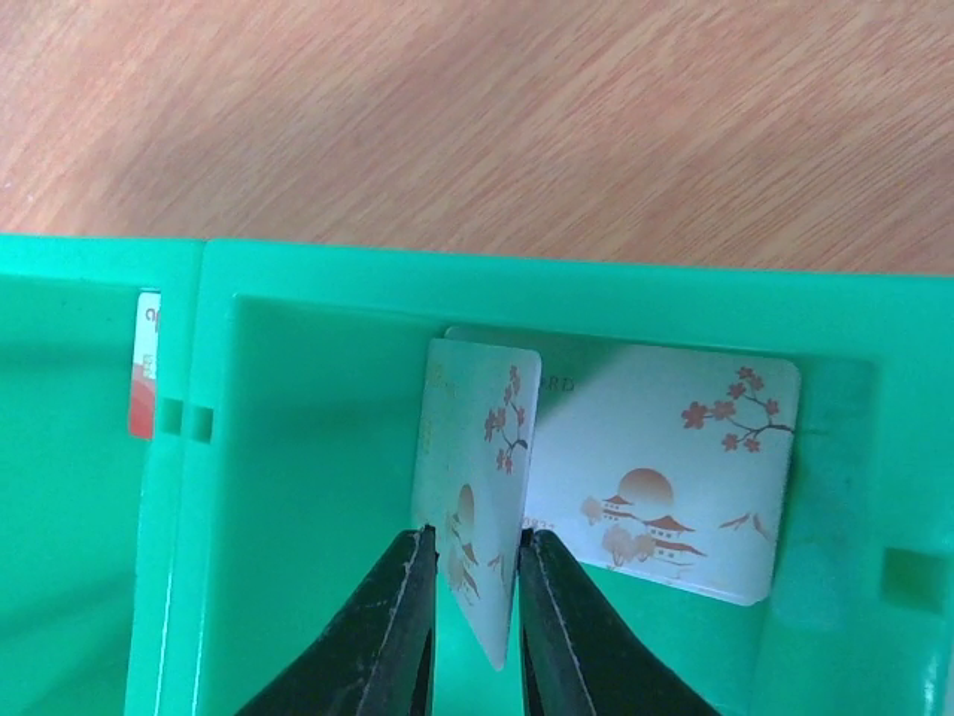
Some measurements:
Suppose the robot wants the thin card at <664, 443> dead centre in its view. Should it rotate the camera right or left? Right.
With pixel x increasing to the right, is the green tray at <270, 485>'s x-coordinate minus the image centre's x positive or negative? Negative.
